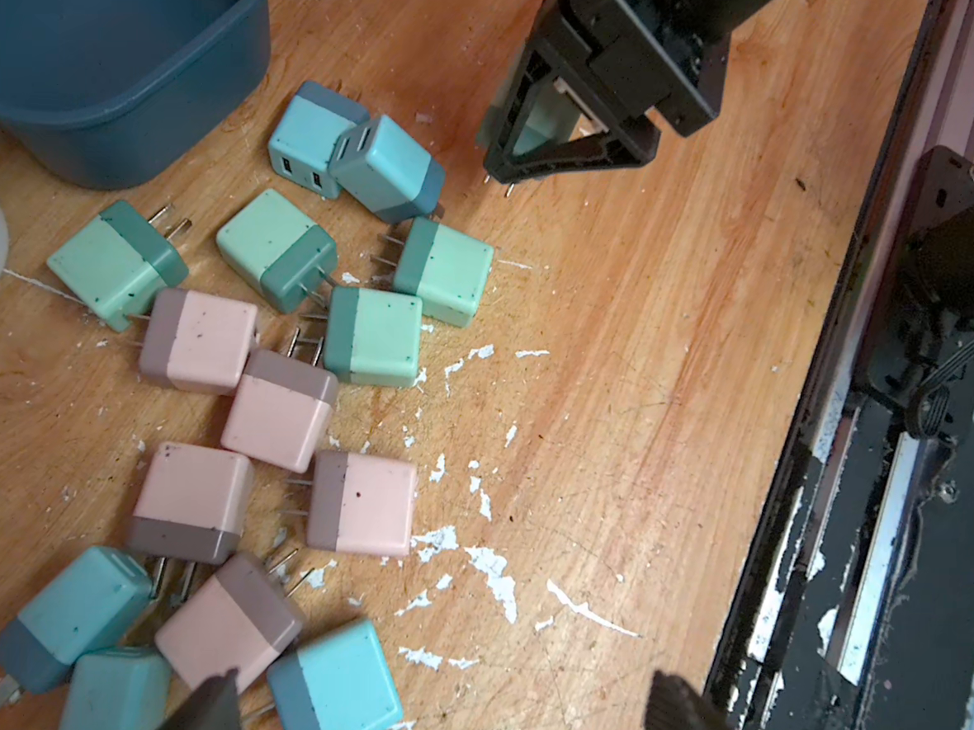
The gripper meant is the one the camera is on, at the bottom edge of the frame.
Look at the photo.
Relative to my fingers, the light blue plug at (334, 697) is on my left.
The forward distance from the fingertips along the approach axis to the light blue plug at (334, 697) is 3.2 inches.
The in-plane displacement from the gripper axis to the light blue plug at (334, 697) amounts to 1.6 inches left and 4.5 inches down.
